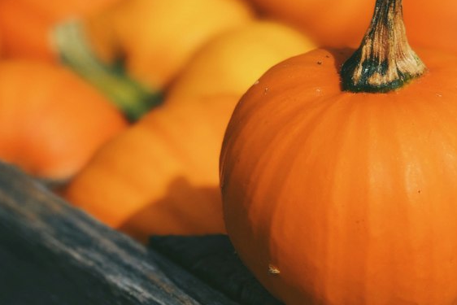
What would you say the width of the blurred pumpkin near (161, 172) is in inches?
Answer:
3
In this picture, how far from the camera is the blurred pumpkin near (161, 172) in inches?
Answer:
21
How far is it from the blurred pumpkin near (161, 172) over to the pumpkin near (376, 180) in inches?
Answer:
6
